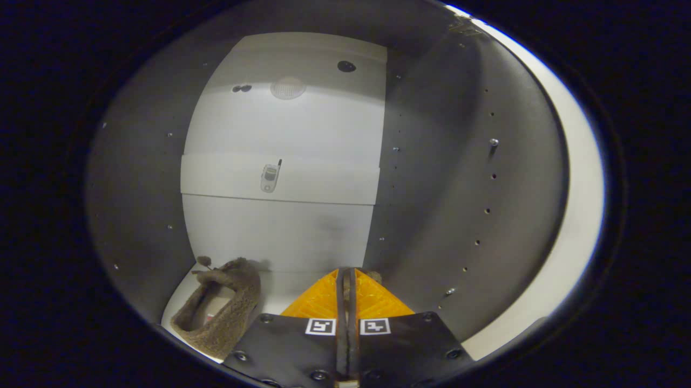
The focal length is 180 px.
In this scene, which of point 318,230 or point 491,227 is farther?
point 318,230

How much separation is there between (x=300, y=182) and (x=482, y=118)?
263 millimetres

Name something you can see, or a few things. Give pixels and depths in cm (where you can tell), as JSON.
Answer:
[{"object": "fuzzy brown shoe", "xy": [221, 312]}, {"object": "pale band", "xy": [323, 183]}, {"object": "metal shelf peg", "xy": [493, 142], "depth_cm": 9.7}, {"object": "shoe cabinet", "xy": [442, 189], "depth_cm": 16.2}]

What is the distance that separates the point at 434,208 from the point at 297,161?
21.3cm

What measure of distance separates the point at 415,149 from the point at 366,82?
0.214 metres

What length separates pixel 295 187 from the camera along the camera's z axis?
273 millimetres

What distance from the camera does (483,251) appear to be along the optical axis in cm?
10.5

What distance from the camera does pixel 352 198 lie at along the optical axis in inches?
12.14

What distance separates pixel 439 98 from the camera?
151 mm

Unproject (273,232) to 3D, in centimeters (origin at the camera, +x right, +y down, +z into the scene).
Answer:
(-12.6, 6.1, 27.3)

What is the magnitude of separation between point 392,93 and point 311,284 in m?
0.413

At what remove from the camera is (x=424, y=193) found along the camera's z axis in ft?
0.623

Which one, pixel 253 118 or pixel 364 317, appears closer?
pixel 364 317

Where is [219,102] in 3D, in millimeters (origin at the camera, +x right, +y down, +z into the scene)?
(-225, -196, 195)

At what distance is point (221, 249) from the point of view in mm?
244

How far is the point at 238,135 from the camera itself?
0.226 meters

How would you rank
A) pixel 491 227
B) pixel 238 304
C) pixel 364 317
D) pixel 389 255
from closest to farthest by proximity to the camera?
1. pixel 364 317
2. pixel 491 227
3. pixel 238 304
4. pixel 389 255

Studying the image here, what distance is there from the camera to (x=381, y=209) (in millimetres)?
293
